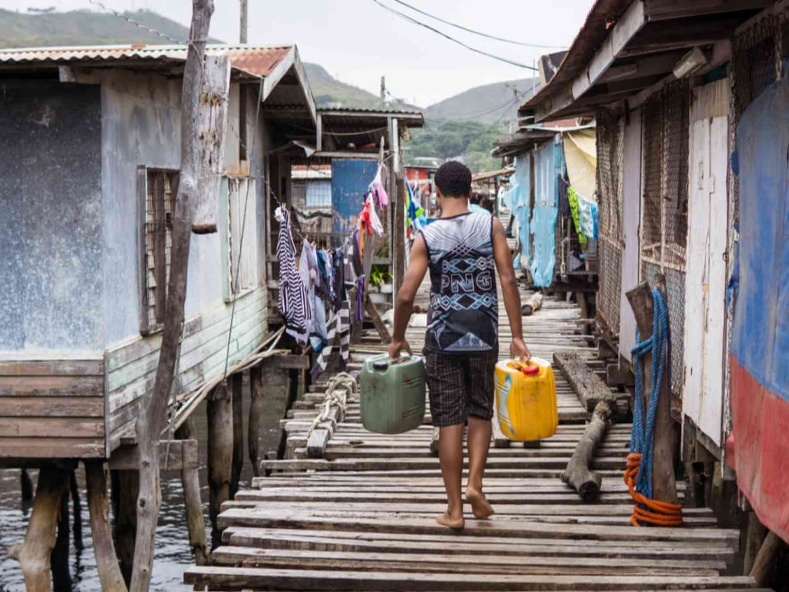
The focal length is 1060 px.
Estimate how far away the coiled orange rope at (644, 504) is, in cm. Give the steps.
Edge pixels: (640, 453), (651, 526)
Actual size ≈ 36.7 cm
Size in the image = √((651 − 640)² + (526 − 453)²) = 74 px
Distance from the camera = focal length × actual size ÷ size in the image = 1060 × 36.7 ÷ 74 = 525.7 cm
